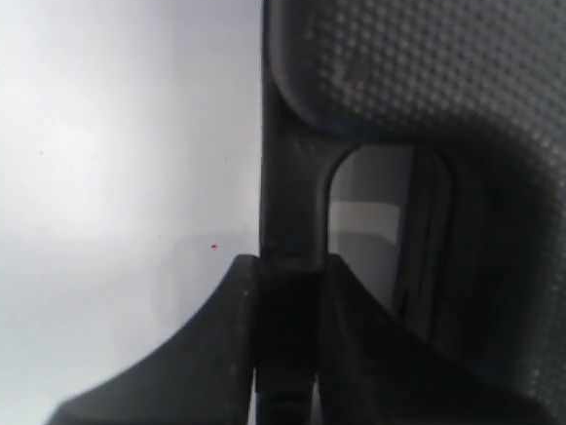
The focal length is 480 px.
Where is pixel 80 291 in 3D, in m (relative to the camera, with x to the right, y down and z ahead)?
(-0.065, 0.025, 0.156)

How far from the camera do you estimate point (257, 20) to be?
12.7cm

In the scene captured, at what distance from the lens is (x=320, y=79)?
79 millimetres

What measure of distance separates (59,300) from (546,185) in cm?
14.2

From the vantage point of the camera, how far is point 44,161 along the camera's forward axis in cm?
13.9

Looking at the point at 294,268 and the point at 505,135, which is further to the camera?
the point at 294,268

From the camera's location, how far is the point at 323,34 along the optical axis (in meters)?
0.08

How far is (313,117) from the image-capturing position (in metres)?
0.08

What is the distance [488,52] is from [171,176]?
0.09 m

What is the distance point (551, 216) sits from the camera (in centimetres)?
8.7

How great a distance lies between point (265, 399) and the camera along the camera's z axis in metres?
0.12

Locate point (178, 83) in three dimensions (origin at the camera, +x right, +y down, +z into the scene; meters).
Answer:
(-0.029, -0.036, 0.132)

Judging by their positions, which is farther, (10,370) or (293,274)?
(10,370)

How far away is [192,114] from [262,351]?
6.7cm

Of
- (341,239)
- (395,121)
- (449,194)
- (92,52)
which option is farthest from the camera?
(341,239)

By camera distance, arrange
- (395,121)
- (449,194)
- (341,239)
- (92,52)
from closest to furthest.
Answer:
1. (395,121)
2. (449,194)
3. (92,52)
4. (341,239)

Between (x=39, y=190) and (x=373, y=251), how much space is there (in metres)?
0.10

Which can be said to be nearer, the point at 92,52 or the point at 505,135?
the point at 505,135

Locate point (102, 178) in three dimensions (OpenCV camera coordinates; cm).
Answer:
(-5.3, -1.0, 14.2)

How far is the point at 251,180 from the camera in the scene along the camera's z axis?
0.14m

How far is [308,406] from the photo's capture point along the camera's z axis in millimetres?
118

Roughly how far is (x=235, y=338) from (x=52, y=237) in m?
0.09
